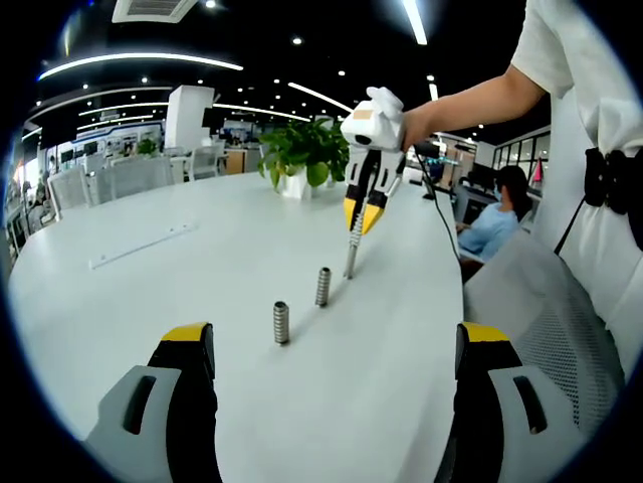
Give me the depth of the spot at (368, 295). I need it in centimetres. 31.3 centimetres
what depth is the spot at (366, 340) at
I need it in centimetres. 23.0 centimetres
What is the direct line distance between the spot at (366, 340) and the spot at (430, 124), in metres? 0.327 metres
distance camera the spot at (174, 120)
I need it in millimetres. 3716 millimetres
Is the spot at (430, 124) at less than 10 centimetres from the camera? No
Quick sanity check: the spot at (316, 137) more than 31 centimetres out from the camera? Yes
